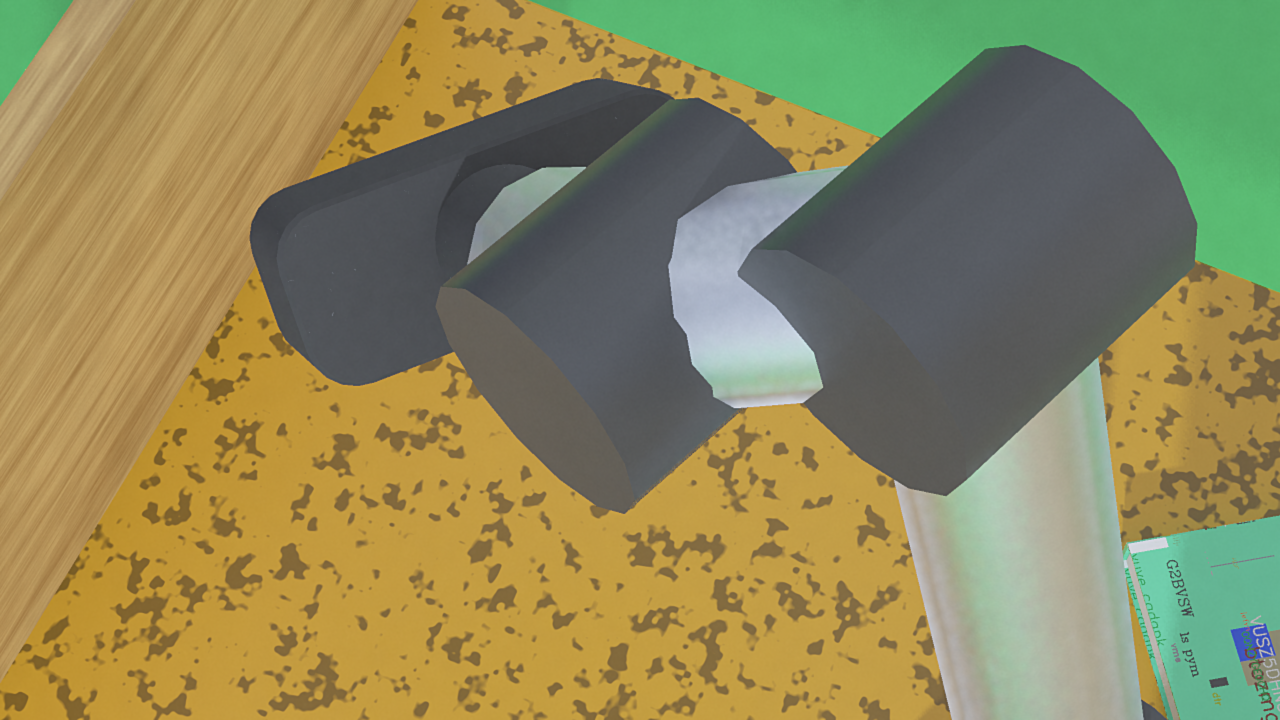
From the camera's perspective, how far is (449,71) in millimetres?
1097

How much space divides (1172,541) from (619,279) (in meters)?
0.490

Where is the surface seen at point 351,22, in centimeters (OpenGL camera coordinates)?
(-12.7, 14.9, -104.5)

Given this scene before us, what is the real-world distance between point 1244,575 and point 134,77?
483 millimetres

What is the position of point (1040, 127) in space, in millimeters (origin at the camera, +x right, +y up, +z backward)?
(87, 51, -515)

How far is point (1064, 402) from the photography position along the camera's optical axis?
1.784 feet

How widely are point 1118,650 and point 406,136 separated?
53.8 centimetres

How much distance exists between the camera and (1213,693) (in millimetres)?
945

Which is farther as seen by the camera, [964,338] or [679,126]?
[679,126]

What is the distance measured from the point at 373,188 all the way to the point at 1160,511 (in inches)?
17.50

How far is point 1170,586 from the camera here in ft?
3.166

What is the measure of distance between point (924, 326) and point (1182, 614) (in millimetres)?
503

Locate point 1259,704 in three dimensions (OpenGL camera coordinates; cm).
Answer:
(24.7, -13.7, -94.3)

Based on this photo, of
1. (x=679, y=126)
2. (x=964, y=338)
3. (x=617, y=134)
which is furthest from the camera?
(x=617, y=134)

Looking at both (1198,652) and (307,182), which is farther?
(1198,652)

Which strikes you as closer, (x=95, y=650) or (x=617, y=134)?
(x=617, y=134)

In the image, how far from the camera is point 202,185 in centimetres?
96.0

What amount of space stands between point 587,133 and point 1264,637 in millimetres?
407

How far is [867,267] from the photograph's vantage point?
50.0 cm

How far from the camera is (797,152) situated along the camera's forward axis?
42.41 inches

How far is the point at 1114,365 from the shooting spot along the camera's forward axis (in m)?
1.029

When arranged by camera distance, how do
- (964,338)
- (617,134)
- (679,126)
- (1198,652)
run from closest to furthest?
1. (964,338)
2. (679,126)
3. (617,134)
4. (1198,652)

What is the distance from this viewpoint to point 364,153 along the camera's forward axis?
1.077 meters
